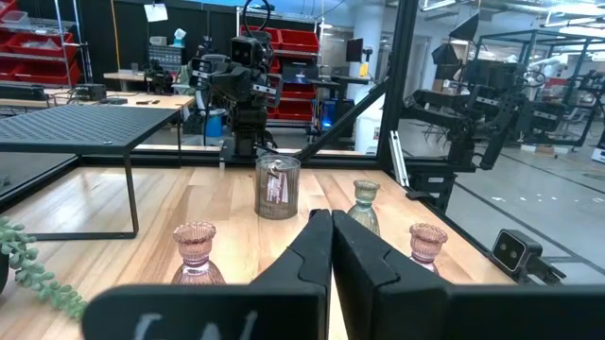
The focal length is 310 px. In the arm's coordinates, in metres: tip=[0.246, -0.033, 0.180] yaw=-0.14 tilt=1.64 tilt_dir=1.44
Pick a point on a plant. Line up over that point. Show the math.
Plant: pixel (32, 277)
Spot straight below the gripper: below the image
Error right in the image ≈ -0.274 m
Error up in the image ≈ 0.165 m
Image right, in the arm's axes = (cos(yaw), sin(yaw)) = (cos(-0.14), sin(-0.14)) = (0.990, -0.140)
Image up, in the arm's axes = (-sin(yaw), cos(yaw)) = (0.140, 0.990)
Move = error right × image right + error up × image up = -0.274 × (0.990, -0.140) + 0.165 × (0.140, 0.990) = (-0.248, 0.202) m
New position = tip + move = (0.246, -0.033) + (-0.248, 0.202) = (-0.002, 0.169) m
Distance to move = √((-0.248)² + 0.202²) = 0.320 m
Lined up already (within 0.02 m)? 0.320 ≥ 0.02, so no
